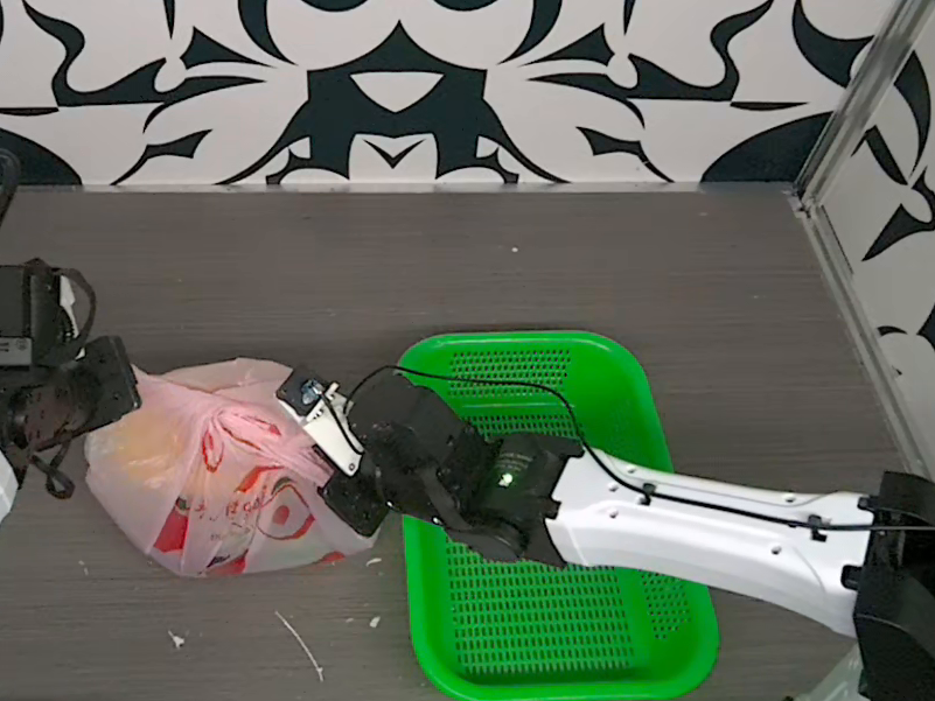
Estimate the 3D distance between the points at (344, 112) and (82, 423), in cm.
63.3
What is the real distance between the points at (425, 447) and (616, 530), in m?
0.136
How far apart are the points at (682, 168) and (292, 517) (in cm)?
78.9
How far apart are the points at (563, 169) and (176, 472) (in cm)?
74.6
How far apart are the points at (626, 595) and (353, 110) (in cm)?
68.3
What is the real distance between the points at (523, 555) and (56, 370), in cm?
36.1
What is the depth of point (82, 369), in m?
0.700
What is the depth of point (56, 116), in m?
1.194
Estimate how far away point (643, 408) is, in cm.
91.3
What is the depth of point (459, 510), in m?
0.614
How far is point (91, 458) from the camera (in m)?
0.807
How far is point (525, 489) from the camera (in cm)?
58.5
